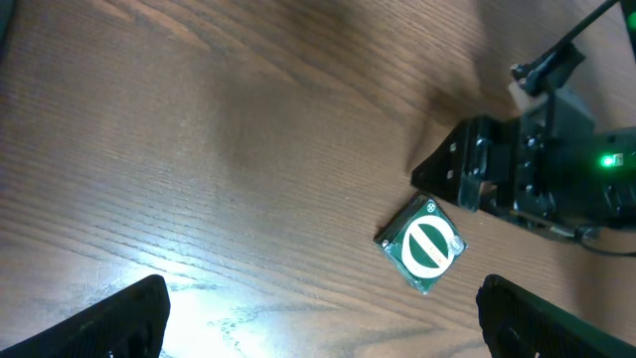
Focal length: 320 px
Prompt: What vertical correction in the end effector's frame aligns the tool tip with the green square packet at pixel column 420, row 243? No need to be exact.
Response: It's 4 inches down.

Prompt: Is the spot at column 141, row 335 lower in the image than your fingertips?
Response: Yes.

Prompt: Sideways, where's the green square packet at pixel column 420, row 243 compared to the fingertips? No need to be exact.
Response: About 4 inches right.

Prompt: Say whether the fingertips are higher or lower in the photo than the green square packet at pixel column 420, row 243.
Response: The fingertips are lower in the photo.

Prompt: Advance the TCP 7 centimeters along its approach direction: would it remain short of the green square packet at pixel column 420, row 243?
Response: yes

